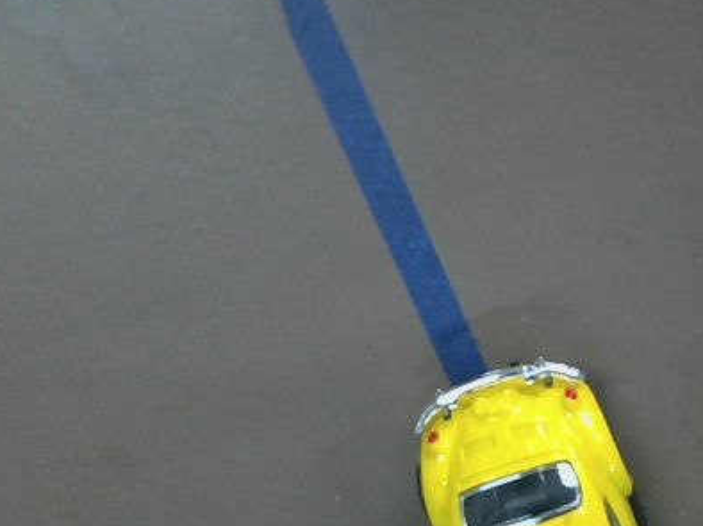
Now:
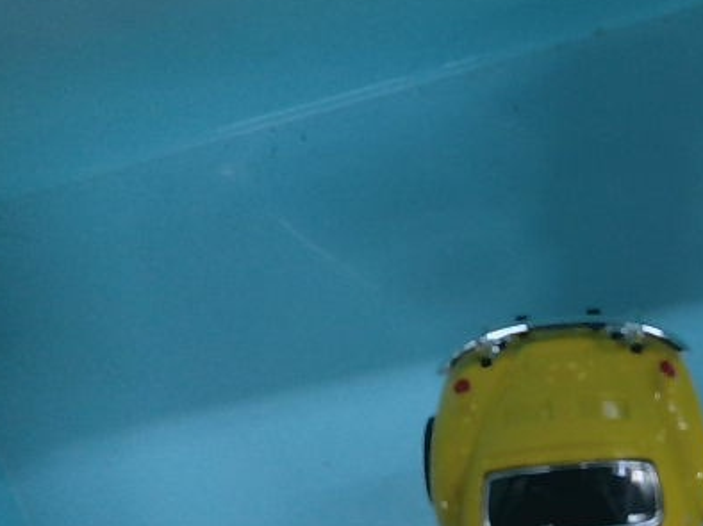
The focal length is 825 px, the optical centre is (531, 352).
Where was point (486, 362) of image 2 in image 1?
moved
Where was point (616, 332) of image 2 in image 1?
moved
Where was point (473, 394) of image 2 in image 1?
moved
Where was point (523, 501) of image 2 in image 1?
moved
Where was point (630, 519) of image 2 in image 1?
moved
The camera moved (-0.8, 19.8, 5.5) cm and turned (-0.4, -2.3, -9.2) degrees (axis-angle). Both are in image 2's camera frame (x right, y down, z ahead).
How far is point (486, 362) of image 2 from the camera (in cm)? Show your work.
Match in image 1: it moved, so can't triangulate
Depth by eye ≈ 14.0 cm
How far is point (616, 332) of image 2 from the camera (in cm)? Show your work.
Match in image 1: it moved, so can't triangulate
Depth by eye ≈ 14.3 cm
